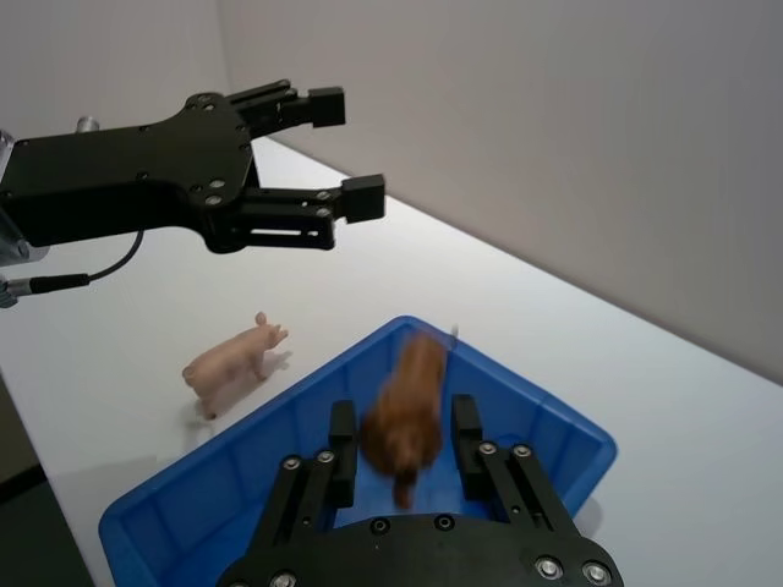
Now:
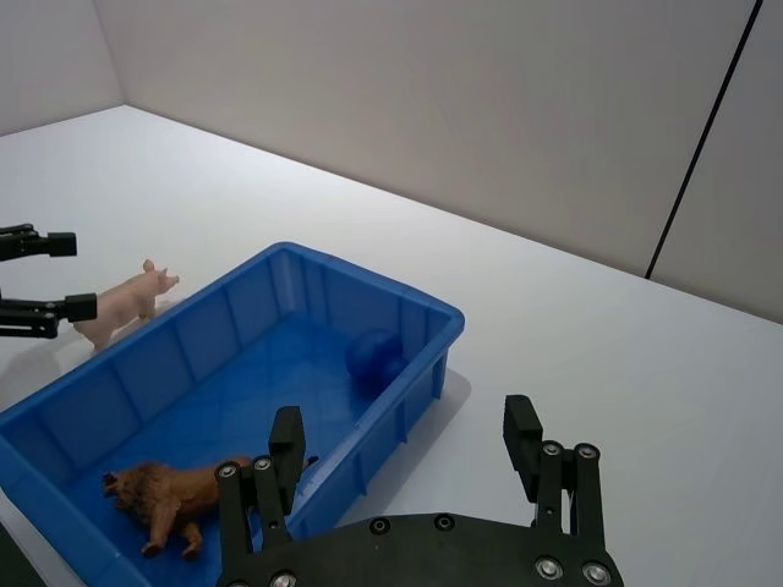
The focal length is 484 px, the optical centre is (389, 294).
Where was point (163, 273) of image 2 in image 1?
[275, 328]
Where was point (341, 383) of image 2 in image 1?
[456, 485]
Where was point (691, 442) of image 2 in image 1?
out of view
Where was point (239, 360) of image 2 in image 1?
hidden
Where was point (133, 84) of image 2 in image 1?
hidden
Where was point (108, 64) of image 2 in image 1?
[224, 83]
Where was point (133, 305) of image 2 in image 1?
[244, 362]
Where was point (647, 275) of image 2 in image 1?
out of view
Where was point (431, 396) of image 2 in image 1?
hidden
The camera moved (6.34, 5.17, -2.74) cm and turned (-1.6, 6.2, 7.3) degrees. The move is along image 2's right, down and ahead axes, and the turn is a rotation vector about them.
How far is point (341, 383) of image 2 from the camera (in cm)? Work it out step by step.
In image 1: (456, 485)
Lens distortion: small
With the camera's turn undone = (456, 485) rotated by (1.6, -6.2, -7.3) degrees = (425, 461)
Shift in x = 425 - 341 = 84 px
Pixels from centre = 425 - 389 = 36 px
Depth = (focal length * move right - pixels from centre * move ahead) / shift = (484 * 6.34 - 36 * (-2.74)) / 84 = (3068.56 - (-98.64)) / 84 = 3167.2 / 84 = 37.7 cm
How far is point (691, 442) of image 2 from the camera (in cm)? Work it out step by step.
In image 1: out of view, so can't triangulate
Depth ≈ 33.4 cm
